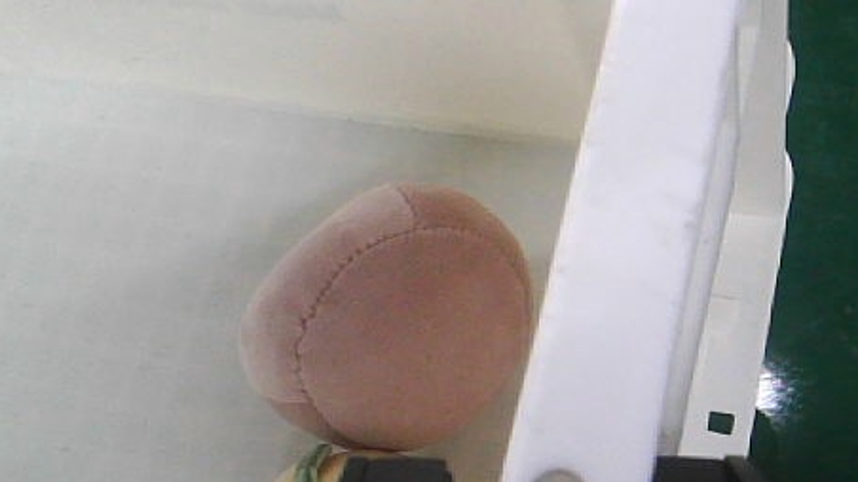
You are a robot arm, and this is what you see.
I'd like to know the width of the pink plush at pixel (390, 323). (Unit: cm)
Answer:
9.0cm
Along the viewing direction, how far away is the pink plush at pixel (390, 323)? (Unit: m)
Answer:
0.283m
